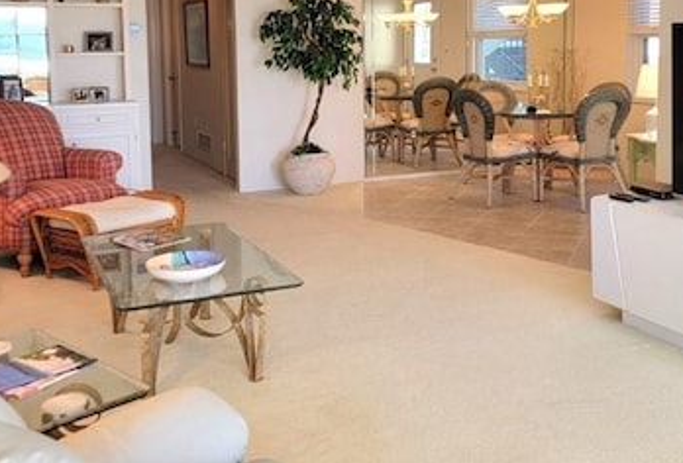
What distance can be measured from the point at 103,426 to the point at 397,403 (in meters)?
1.68

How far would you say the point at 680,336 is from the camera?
3945 mm

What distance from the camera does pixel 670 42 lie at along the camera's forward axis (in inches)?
177

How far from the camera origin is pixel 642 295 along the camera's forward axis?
403cm

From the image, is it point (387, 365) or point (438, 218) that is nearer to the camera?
point (387, 365)

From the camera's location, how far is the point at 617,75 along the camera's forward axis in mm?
8990

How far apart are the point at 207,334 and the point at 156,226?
1240 mm

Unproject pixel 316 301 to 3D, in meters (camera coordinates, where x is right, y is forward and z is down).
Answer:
(-0.13, 4.77, 0.38)

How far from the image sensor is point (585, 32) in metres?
9.24

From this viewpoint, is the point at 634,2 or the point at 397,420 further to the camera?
the point at 634,2

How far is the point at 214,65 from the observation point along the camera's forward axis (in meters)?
9.63

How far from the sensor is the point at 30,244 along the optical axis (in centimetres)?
543

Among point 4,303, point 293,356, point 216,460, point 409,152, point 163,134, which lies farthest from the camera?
point 163,134

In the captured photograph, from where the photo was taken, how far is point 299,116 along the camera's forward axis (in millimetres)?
8549

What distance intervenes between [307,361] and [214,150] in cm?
638

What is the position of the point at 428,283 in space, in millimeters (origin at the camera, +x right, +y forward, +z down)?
(514, 5062, 301)

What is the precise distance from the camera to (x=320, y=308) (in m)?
4.63

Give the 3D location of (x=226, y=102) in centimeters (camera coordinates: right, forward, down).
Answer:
(-123, 921, -139)

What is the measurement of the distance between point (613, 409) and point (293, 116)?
5.71 m

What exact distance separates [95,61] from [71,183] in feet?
8.36

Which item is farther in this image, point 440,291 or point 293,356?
point 440,291

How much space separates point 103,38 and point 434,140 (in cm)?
362

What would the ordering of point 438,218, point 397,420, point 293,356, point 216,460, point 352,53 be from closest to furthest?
point 216,460, point 397,420, point 293,356, point 438,218, point 352,53
